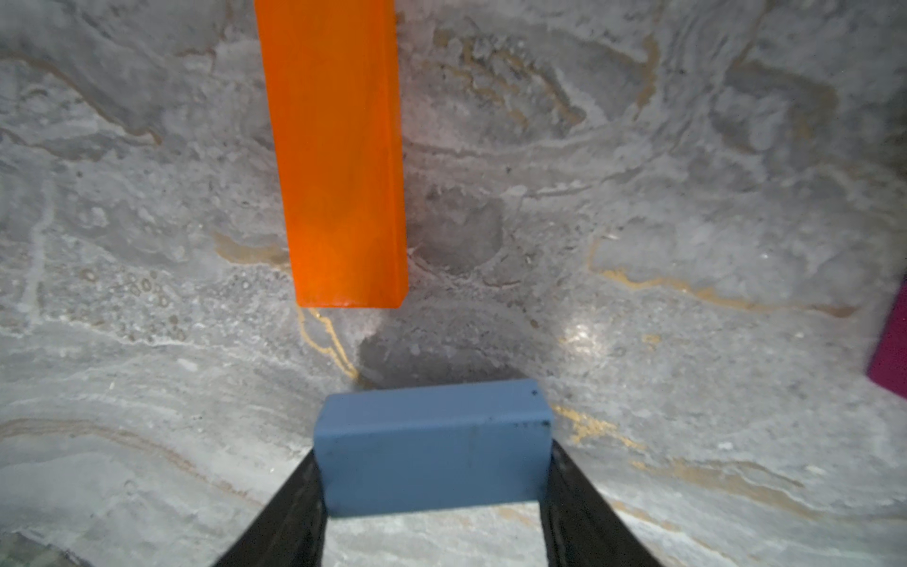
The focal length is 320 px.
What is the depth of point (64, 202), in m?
0.101
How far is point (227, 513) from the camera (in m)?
0.130
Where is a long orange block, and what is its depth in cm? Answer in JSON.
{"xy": [329, 42], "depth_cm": 7.0}
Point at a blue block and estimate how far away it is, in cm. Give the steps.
Pixel: (432, 447)
Edges: (316, 457), (551, 438)
Span in pixels = sqrt((551 - 316)**2 + (457 - 438)**2) = 236 px
Actual span ~ 6.0 cm
Depth = focal length * actual span / span in pixels = 320 * 6.0 / 236 = 8.1 cm
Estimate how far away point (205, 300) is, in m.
0.104
